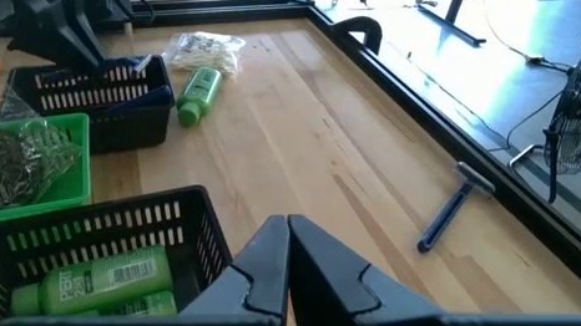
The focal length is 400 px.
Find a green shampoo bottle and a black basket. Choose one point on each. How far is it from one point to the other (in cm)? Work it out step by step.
Green shampoo bottle: pixel (94, 285), depth ≈ 25.7 cm
Black basket: pixel (59, 91), depth ≈ 43.8 cm
Offset across the image ≈ 19.0 cm
Depth offset = 43.8 - 25.7 = 18.1 cm
Distance = sqrt(offset across the image^2 + depth offset^2) = sqrt(19.0^2 + 18.1^2) = 26.2 cm
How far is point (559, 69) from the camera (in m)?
2.582
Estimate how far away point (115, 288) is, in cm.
25.7
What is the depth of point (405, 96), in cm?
49.4
